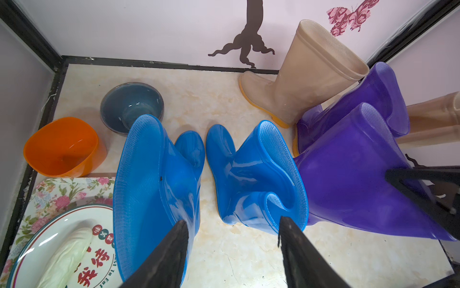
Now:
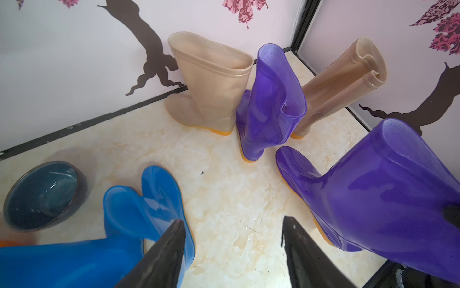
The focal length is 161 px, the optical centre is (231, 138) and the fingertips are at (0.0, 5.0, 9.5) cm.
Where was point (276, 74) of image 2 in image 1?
[386, 90]
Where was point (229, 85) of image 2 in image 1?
[331, 83]
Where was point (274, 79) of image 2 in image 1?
[381, 94]
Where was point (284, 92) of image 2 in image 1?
[390, 108]
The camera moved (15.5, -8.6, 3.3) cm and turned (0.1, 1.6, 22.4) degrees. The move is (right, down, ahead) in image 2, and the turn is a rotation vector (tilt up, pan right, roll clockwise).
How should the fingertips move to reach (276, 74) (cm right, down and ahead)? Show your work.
In image 1: (386, 90)
Lens distortion: small
With the camera's turn undone = (386, 90) rotated by (-0.1, -1.6, -22.4) degrees = (349, 38)
Disparity in x = 349 - 276 = 73 px
Pixels from centre = 349 - 231 = 118 px
Depth = (focal length * move right - pixels from centre * move ahead) / disparity = (161 * 15.5 - 118 * 3.3) / 73 = (2495.5 - 389.4) / 73 = 2106.1 / 73 = 28.9 cm
Right of the camera: about 8.0 cm
Down from the camera: about -10.7 cm
Offset = (right, down, depth) - fingertips = (8.0, -10.7, 28.9) - (0.0, 5.0, 9.5) = (8.0, -15.7, 19.4) cm
Between the fingers? no
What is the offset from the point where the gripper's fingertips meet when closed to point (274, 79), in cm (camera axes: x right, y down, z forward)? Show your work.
In image 1: (381, 94)
Lens distortion: small
With the camera's turn undone = (381, 94) rotated by (-0.1, -1.6, -22.4) degrees = (346, 44)
Disparity in x = 346 - 274 = 72 px
Pixels from centre = 346 - 231 = 115 px
Depth = (focal length * move right - pixels from centre * move ahead) / disparity = (161 * 15.5 - 115 * 3.3) / 72 = (2495.5 - 379.5) / 72 = 2116 / 72 = 29.4 cm
Right of the camera: about 7.9 cm
Down from the camera: about -10.0 cm
Offset = (right, down, depth) - fingertips = (7.9, -10.0, 29.4) - (0.0, 5.0, 9.5) = (7.9, -15.0, 19.9) cm
Between the fingers? no
